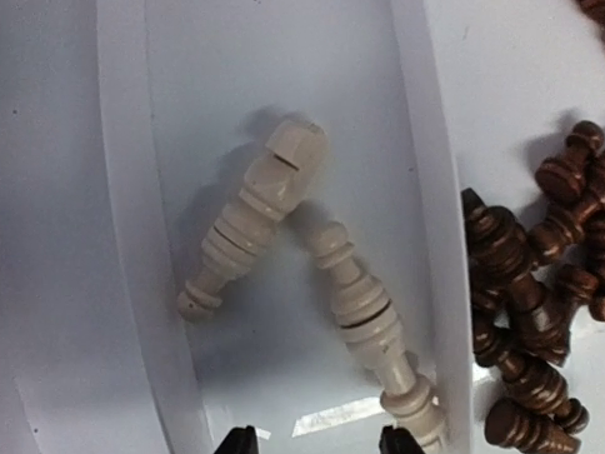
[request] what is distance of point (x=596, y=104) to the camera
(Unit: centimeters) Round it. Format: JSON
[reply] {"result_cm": 12}
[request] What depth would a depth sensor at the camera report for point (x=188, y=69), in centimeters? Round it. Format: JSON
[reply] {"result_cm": 12}
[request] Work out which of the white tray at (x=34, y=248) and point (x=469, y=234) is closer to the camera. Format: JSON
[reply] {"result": "point (x=469, y=234)"}
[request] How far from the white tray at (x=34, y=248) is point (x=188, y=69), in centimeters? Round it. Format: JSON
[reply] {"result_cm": 8}
